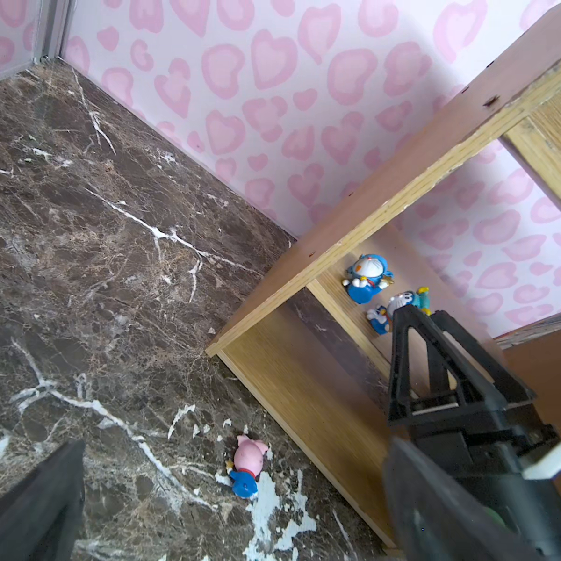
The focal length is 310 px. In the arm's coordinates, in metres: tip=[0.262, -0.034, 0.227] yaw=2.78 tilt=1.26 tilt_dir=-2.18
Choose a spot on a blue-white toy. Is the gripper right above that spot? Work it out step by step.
Blue-white toy: at (366, 277)
Where the gripper would land: (58, 521)
Gap right in the picture ≈ 0.152 m
Gap up in the picture ≈ 0.154 m
Picture right, in the arm's axes = (cos(yaw), sin(yaw)) = (cos(2.78), sin(2.78)) = (-0.935, 0.354)
Picture up, in the arm's axes = (-sin(yaw), cos(yaw)) = (-0.354, -0.935)
Move = gap right × picture right + gap up × picture up = 0.152 × (-0.935, 0.354) + 0.154 × (-0.354, -0.935) = (-0.197, -0.090) m
Target = tip + move = (0.262, -0.034) + (-0.197, -0.090) = (0.065, -0.124) m
Distance to move = √((-0.197)² + (-0.090)²) = 0.217 m
Lined up (within 0.02 m)? 0.217 ≥ 0.02, so no
